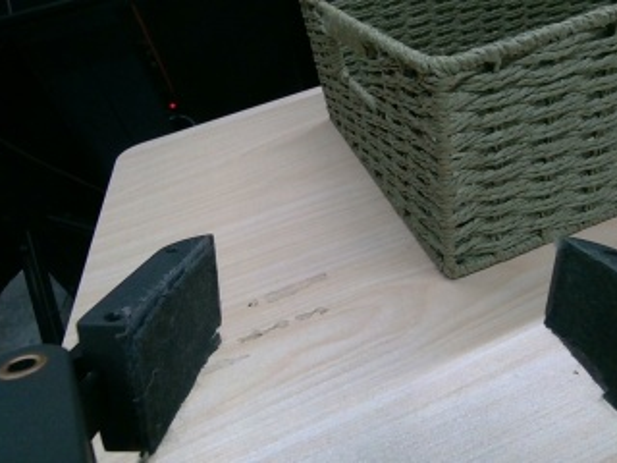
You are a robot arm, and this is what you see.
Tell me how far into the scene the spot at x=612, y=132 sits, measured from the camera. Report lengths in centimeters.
20.1
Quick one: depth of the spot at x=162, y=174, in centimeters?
43.1
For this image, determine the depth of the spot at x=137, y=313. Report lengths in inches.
2.8
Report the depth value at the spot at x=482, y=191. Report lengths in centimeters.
20.1
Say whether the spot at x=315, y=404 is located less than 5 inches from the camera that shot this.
nope
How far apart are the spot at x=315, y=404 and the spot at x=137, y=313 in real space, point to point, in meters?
0.149
